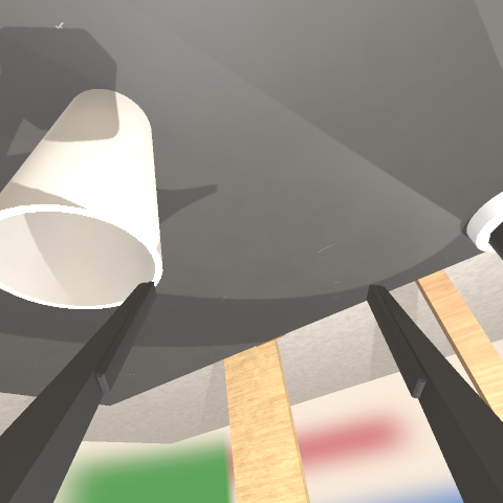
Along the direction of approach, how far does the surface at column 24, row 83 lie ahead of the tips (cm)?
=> 11 cm
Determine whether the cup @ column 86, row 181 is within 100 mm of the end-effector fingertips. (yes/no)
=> yes
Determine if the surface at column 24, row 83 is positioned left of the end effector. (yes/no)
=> yes
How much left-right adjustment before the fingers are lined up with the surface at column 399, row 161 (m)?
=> 0.11 m to the right
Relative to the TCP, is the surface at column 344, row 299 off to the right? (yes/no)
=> yes
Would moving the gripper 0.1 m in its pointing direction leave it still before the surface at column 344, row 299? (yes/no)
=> yes
